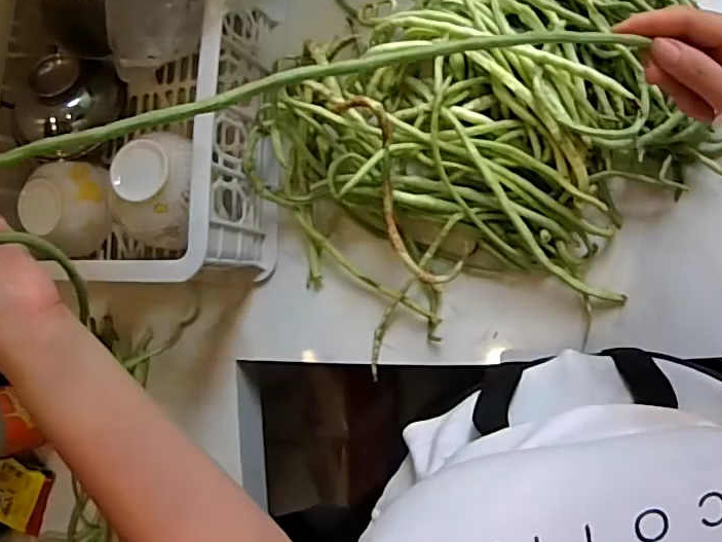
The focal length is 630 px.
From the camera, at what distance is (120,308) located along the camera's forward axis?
72.2 cm

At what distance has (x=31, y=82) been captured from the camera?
624mm

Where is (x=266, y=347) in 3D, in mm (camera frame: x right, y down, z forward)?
(-101, 80, 660)

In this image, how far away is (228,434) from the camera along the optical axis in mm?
674

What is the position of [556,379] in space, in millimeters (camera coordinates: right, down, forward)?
(148, 84, 459)

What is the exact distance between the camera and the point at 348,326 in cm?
62.9

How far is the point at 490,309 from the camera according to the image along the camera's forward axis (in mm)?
585

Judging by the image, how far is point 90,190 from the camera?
2.105 ft

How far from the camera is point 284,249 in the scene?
656mm

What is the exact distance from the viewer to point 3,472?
2.379ft

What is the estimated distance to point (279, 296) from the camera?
2.157 ft

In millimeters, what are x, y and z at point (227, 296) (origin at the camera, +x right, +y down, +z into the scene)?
(-144, 28, 670)
